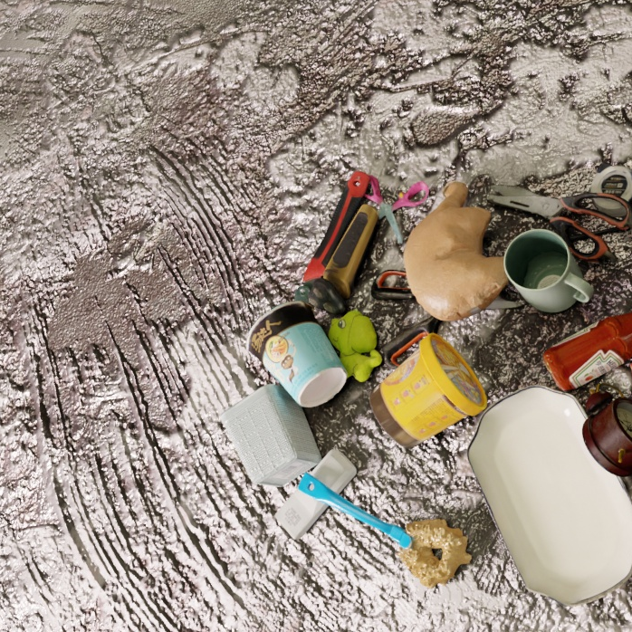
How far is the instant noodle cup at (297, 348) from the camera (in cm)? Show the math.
Edges: (269, 312), (325, 403)
True size ≈ 14.7 cm
Size in the image = √((325 - 269)² + (403 - 312)²) = 107 px
Focal length ≈ 830 px
Distance from the camera = focal length × true size / size in the image = 830 × 14.7 / 107 = 114.0 cm
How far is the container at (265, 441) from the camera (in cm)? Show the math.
Edges: (251, 394), (294, 478)
True size ≈ 13.1 cm
Size in the image = √((294 - 251)² + (478 - 394)²) = 94 px
Distance from the camera = focal length × true size / size in the image = 830 × 13.1 / 94 = 115.7 cm
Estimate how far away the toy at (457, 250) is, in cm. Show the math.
Edges: (455, 180), (455, 320)
True size ≈ 19.0 cm
Size in the image = 320 - 180 = 140 px
Distance from the camera = focal length × true size / size in the image = 830 × 19.0 / 140 = 112.6 cm
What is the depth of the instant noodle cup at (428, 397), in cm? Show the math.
Edges: (390, 436), (466, 360)
True size ≈ 13.8 cm
Size in the image = √((466 - 390)² + (436 - 360)²) = 107 px
Distance from the camera = focal length × true size / size in the image = 830 × 13.8 / 107 = 107.0 cm
